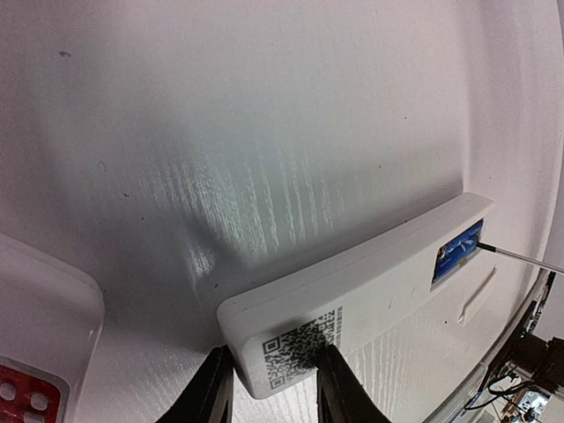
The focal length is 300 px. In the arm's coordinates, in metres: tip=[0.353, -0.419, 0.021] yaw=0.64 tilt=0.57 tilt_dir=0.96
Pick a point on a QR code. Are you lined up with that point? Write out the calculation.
QR code: pixel (291, 352)
Going straight down, the gripper lands at: (272, 361)
Offset right in the image ≈ 0.001 m
Offset up in the image ≈ 0.011 m
Image right, in the arm's axes = (cos(yaw), sin(yaw)) = (cos(0.64), sin(0.64)) = (0.802, 0.597)
Image up, in the arm's axes = (-sin(yaw), cos(yaw)) = (-0.597, 0.802)
Move = offset right · image right + offset up · image up = 0.001 · (0.802, 0.597) + 0.011 · (-0.597, 0.802) = (-0.006, 0.009) m
Target = tip + move = (0.353, -0.419) + (-0.006, 0.009) = (0.347, -0.410) m
Distance to move = √((-0.006)² + 0.009²) = 0.011 m
Lined up (within 0.02 m)? 0.011 < 0.02, so yes
